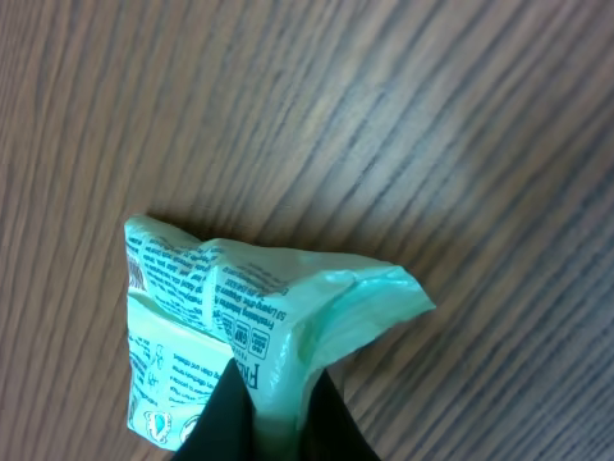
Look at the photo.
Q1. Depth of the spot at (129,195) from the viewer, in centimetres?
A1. 16.1 cm

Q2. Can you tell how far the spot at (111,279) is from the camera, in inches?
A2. 6.7 in

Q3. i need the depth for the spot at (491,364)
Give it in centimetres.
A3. 12.6 cm

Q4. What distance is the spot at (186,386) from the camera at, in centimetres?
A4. 12.3 cm

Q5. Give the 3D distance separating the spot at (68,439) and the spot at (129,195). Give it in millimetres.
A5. 131 mm

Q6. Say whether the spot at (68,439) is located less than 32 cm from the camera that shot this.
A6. Yes

